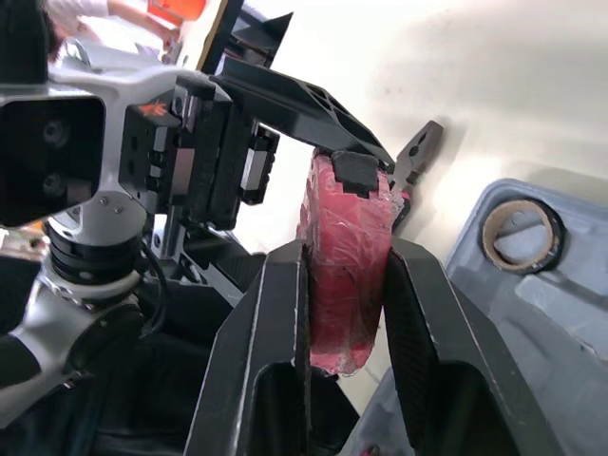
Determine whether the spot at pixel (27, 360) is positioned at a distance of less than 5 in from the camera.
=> no
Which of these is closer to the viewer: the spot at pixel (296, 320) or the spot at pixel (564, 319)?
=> the spot at pixel (296, 320)
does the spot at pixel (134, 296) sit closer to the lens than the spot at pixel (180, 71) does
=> no
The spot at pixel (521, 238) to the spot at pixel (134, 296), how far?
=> 10.7 in
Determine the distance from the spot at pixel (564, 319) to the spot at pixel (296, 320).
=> 6.6 in
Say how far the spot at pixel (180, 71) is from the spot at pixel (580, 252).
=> 8.0 in
